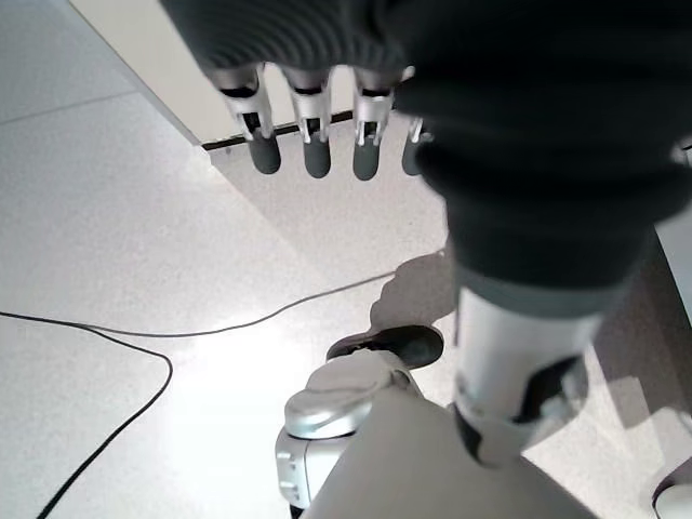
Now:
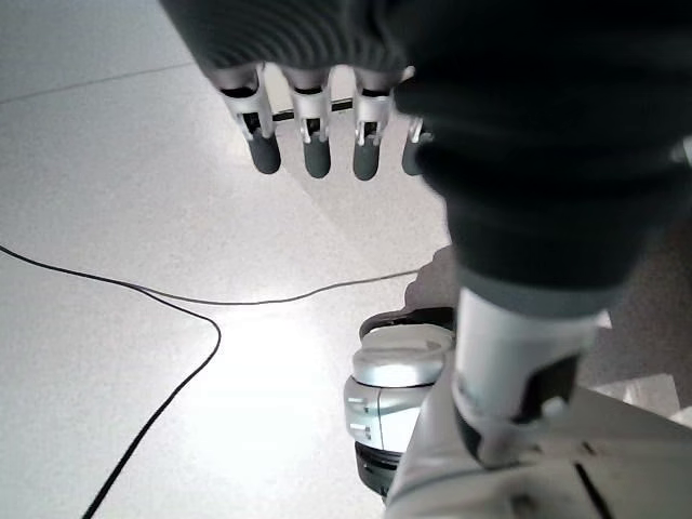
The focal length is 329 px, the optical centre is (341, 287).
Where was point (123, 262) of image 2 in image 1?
[74, 301]
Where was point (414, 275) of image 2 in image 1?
[378, 293]
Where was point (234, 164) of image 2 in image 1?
[187, 192]
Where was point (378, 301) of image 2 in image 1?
[344, 323]
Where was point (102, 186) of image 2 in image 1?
[48, 223]
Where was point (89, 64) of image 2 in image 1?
[31, 97]
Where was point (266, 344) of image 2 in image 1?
[230, 378]
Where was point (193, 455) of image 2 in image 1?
[157, 504]
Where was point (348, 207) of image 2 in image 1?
[308, 229]
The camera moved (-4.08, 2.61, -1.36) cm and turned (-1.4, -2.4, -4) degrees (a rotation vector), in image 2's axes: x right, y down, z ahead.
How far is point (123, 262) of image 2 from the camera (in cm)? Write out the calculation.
Same point in image 1: (74, 301)
Lens distortion: small
Without the rotation = (74, 301) rotated by (1.4, 2.4, 4) degrees = (96, 275)
Disparity in x = 96 − 123 = -27 px
Pixels from centre = 96 − 341 = -245 px
Depth = (focal length × move right − pixels from centre × move ahead) ÷ disparity = (329 × (-4.08) − (-245) × (-1.36)) ÷ (-27) = (-1342.32 − 333.2) ÷ (-27) = -1675.52 ÷ (-27) = 62.1 cm
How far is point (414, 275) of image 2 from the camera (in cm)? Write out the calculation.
Same point in image 1: (378, 293)
Lens distortion: small
Without the rotation = (378, 293) rotated by (1.4, 2.4, 4) degrees = (392, 288)
Disparity in x = 392 − 414 = -22 px
Pixels from centre = 392 − 341 = 51 px
Depth = (focal length × move right − pixels from centre × move ahead) ÷ disparity = (329 × (-4.08) − 51 × (-1.36)) ÷ (-22) = (-1342.32 − (-69.36)) ÷ (-22) = -1272.96 ÷ (-22) = 57.9 cm
